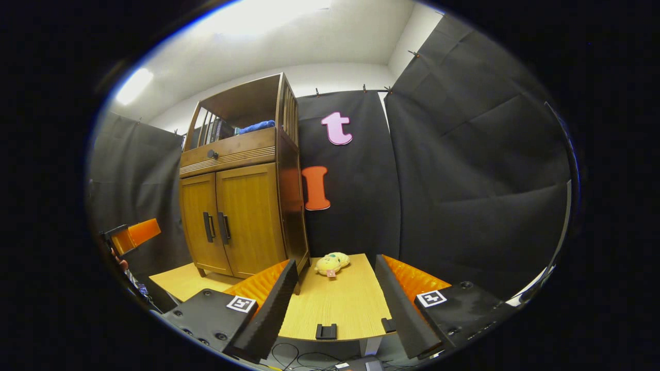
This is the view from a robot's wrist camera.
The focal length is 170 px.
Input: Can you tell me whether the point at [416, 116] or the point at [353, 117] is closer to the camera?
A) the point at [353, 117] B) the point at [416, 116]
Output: B)
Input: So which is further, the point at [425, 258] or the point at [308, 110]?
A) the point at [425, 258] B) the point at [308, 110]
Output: B)
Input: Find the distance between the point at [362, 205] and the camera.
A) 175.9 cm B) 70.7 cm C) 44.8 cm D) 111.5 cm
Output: D)
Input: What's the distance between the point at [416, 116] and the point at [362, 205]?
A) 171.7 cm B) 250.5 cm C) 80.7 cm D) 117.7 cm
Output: C)
